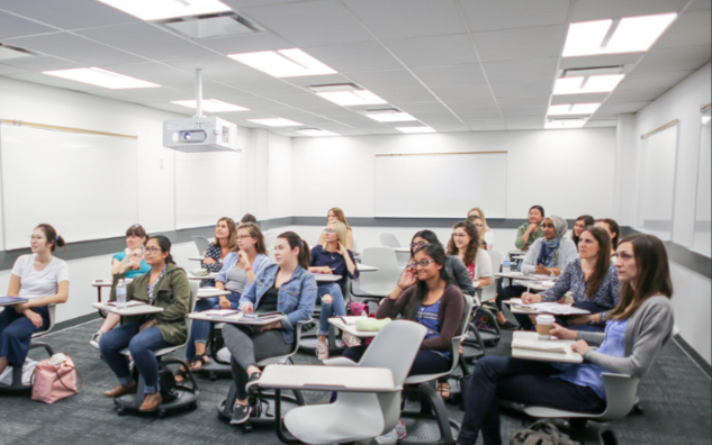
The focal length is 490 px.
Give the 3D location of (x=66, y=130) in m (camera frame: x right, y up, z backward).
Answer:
(-3.38, 1.07, -5.79)

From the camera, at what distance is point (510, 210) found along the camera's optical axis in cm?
988

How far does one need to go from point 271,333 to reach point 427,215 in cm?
742

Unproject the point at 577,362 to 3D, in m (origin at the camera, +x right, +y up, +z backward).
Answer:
(1.04, -0.66, -2.33)

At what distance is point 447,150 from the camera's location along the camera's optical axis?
1015 cm

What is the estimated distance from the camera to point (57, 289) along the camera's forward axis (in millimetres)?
4160

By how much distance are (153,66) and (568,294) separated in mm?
4294

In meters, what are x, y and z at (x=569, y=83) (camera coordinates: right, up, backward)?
(2.42, 1.57, -5.59)

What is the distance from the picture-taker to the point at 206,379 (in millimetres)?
4211

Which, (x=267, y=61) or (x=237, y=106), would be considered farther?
(x=237, y=106)

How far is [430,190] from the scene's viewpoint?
10.3m

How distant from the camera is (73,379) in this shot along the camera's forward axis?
12.7ft

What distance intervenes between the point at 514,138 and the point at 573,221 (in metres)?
1.96

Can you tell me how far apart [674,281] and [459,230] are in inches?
111

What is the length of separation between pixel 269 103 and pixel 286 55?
246 cm

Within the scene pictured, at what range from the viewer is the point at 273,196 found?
10336mm

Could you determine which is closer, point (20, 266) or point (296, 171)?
point (20, 266)

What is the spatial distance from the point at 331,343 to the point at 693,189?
151 inches

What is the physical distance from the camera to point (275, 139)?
10297 millimetres

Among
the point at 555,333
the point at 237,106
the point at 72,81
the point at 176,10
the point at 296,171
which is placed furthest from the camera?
the point at 296,171

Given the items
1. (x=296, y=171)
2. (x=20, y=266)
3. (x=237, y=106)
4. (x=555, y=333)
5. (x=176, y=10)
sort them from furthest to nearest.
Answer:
(x=296, y=171), (x=237, y=106), (x=20, y=266), (x=176, y=10), (x=555, y=333)

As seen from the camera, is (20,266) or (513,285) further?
(513,285)

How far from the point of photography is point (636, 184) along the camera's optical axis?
7.79 meters
